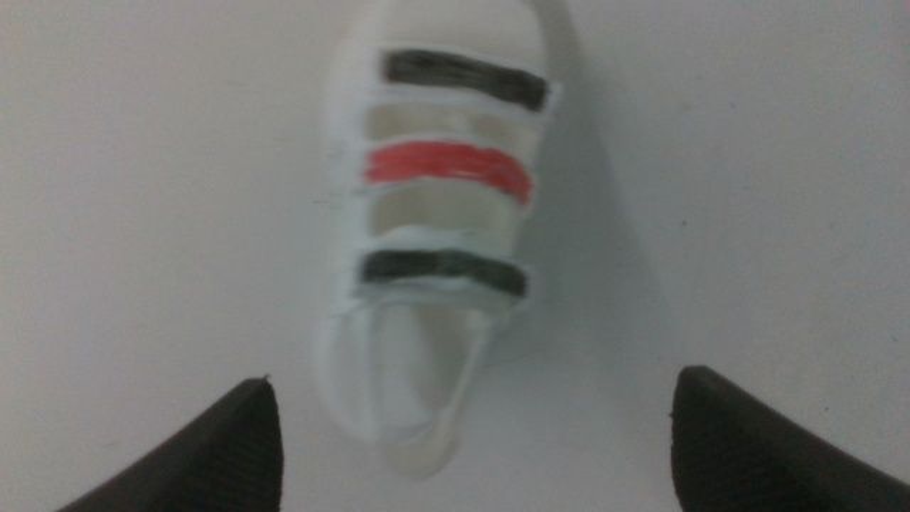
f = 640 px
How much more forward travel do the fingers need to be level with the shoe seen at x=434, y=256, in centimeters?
That'd be 4.0 cm.

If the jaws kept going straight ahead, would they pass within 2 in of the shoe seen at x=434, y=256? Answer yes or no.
Yes

